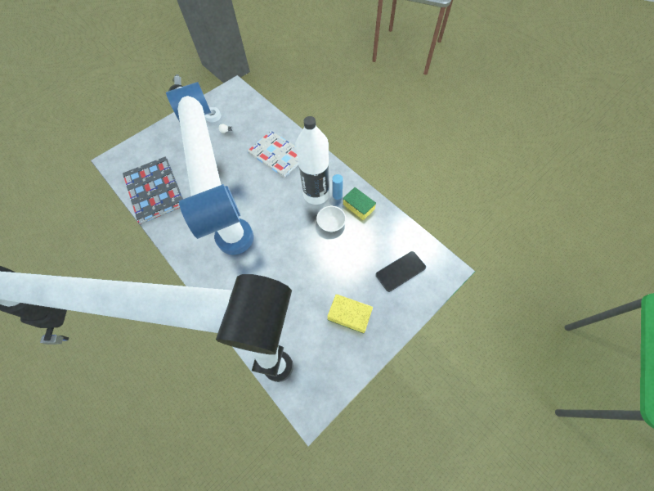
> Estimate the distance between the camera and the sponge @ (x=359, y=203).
~1.03 metres
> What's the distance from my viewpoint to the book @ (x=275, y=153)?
~1.16 metres
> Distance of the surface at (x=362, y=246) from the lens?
~1.01 metres
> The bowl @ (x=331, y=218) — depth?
~1.05 metres
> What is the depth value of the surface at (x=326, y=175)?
~0.97 metres
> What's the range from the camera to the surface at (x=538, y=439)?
~1.33 metres
